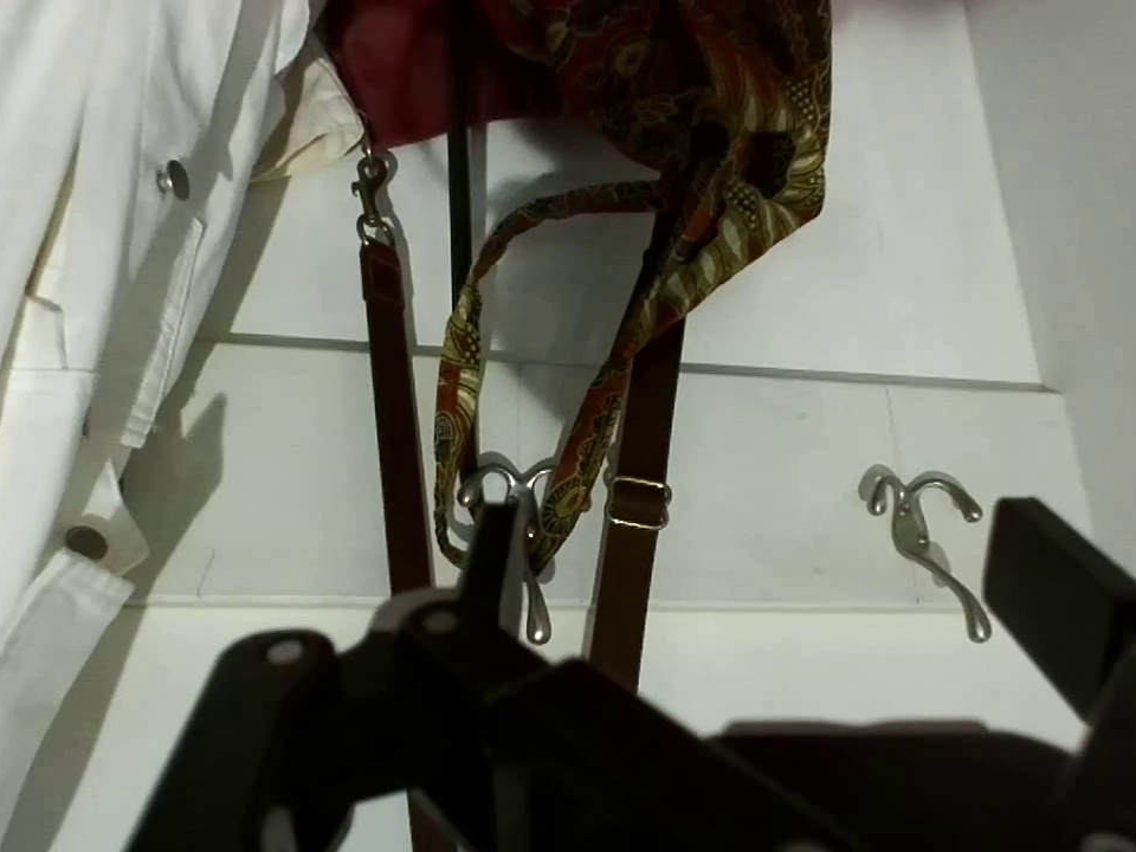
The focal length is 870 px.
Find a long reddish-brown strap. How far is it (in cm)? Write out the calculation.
Position in the image: (643, 473)
Edges: (608, 500), (666, 508)
Size in pixels = √((666 - 608)² + (508 - 500)²) = 59 px
Actual size ≈ 3.0 cm
Depth = focal length · actual size / size in pixels = 870 · 3.0 / 59 = 44.2 cm
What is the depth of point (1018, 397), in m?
0.55
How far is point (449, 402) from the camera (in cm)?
43.2
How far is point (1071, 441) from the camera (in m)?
0.54
